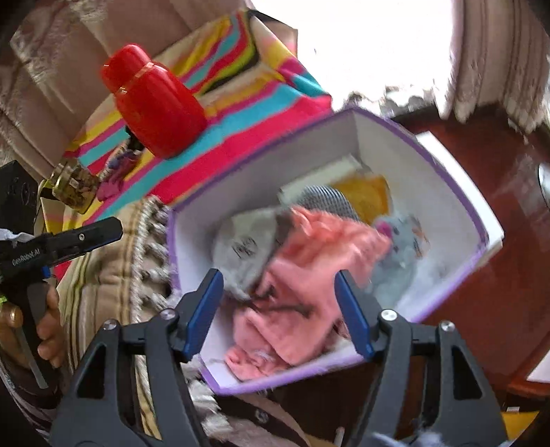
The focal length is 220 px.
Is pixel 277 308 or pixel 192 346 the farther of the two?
pixel 277 308

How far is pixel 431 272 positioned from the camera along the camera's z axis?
22.1 centimetres

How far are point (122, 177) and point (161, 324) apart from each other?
0.491m

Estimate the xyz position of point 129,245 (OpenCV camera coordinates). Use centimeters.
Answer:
(-17.2, 2.7, 21.2)

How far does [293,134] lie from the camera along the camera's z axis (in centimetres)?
25.9

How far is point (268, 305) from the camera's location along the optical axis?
21.7cm

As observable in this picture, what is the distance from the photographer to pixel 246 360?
0.204 m

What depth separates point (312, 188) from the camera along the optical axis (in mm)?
230

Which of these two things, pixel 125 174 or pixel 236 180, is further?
pixel 125 174

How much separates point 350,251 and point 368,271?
3.0cm

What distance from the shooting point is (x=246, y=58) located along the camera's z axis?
0.421m

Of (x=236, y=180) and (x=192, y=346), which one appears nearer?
(x=192, y=346)

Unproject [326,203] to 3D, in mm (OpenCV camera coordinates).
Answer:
(55, -22, 225)

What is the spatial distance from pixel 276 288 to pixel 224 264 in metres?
0.083

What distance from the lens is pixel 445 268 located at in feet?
0.693

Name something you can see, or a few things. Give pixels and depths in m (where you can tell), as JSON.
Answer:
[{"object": "glass jar", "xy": [75, 186]}, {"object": "red plastic bottle", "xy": [157, 102], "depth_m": 0.270}, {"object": "pink cloth", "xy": [311, 270], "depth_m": 0.207}, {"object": "purple box", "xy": [479, 225]}, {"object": "striped cloth", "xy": [241, 113], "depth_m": 0.338}, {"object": "dark red table", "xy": [486, 277]}]

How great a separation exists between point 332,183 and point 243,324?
22.5cm

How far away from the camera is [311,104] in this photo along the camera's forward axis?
283mm
